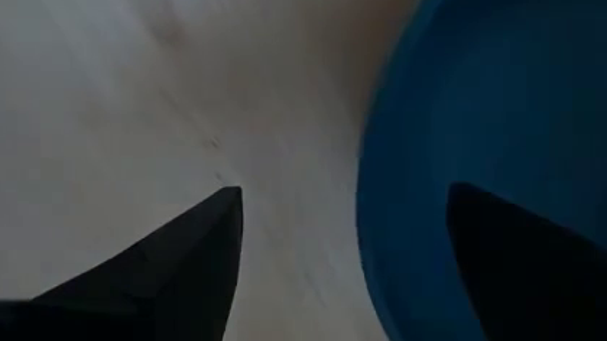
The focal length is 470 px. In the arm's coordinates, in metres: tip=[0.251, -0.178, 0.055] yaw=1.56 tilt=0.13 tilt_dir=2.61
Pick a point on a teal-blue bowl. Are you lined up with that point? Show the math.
Teal-blue bowl: pixel (555, 103)
Spot straight below the gripper: (317, 128)
Gap right in the picture ≈ 0.087 m
Gap up in the picture ≈ 0.009 m
Picture right, in the arm's axes = (cos(yaw), sin(yaw)) = (cos(1.56), sin(1.56)) = (0.011, 1.000)
Picture up, in the arm's axes = (-sin(yaw), cos(yaw)) = (-1.000, 0.011)
Move = gap right × picture right + gap up × picture up = 0.087 × (0.011, 1.000) + 0.009 × (-1.000, 0.011) = (-0.008, 0.087) m
Goal = tip + move = (0.251, -0.178) + (-0.008, 0.087) = (0.243, -0.091) m
Distance to move = √((-0.008)² + 0.087²) = 0.087 m
Lined up (within 0.02 m)? 0.087 ≥ 0.02, so no
